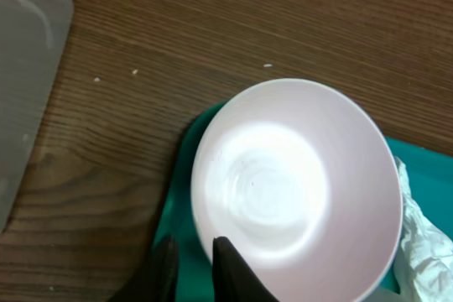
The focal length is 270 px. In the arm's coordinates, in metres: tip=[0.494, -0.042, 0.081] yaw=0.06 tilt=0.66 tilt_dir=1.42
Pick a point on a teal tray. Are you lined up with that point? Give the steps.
Teal tray: at (434, 169)
Going straight down, the gripper lands at: (174, 228)
Error right in the picture ~ 0.194 m
Error up in the picture ~ 0.043 m
Picture right, in the arm's axes = (cos(yaw), sin(yaw)) = (cos(0.06), sin(0.06)) = (0.998, 0.060)
Picture up, in the arm's axes = (-sin(yaw), cos(yaw)) = (-0.060, 0.998)
Move = error right * picture right + error up * picture up = 0.194 * (0.998, 0.060) + 0.043 * (-0.060, 0.998) = (0.191, 0.055) m
Target = tip + move = (0.494, -0.042) + (0.191, 0.055) = (0.685, 0.013) m
Distance to move = sqrt(0.191**2 + 0.055**2) = 0.199 m
Lined up (within 0.02 m)? 0.199 >= 0.02, so no
